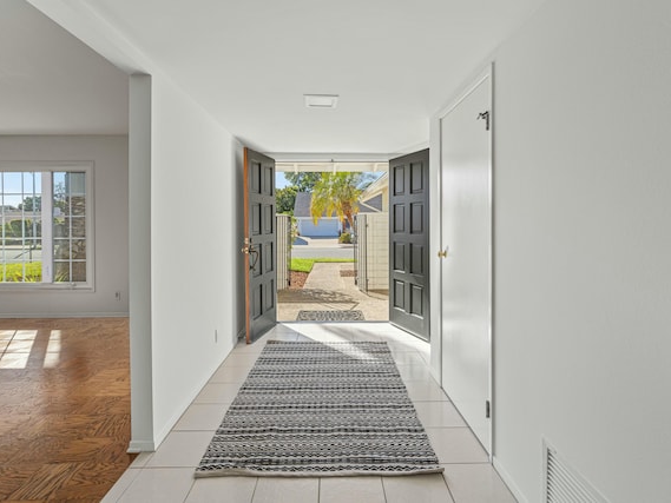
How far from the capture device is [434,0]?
2.00m

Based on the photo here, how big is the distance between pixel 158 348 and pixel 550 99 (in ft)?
8.05

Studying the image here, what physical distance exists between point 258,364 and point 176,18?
3.08 metres

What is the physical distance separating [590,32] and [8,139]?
731 centimetres

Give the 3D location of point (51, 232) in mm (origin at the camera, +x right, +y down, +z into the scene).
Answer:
(-4024, -267, 6687)

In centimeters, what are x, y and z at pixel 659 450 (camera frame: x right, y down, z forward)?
(85, 52, 125)

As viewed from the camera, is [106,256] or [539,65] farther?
[106,256]

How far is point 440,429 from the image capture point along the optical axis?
9.89 ft

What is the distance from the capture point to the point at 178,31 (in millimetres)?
2308

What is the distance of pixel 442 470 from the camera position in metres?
2.48

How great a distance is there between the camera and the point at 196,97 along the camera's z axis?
3.48 metres

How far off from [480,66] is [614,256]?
5.65ft

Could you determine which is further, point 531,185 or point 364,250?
point 364,250

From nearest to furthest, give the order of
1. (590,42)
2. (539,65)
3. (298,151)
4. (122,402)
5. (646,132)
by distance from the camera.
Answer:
(646,132) < (590,42) < (539,65) < (122,402) < (298,151)

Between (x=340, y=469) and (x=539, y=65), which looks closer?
(x=539, y=65)

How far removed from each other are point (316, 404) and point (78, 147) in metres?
5.35

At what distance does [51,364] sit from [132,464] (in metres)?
2.49

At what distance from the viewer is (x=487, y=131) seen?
268cm

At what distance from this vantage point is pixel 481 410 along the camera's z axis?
2.80m

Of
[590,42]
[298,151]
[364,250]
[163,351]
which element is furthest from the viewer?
[364,250]

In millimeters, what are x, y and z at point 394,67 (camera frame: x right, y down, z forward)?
(354, -1107, 2863)

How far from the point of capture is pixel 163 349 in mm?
2936

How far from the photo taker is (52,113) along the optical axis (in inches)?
210
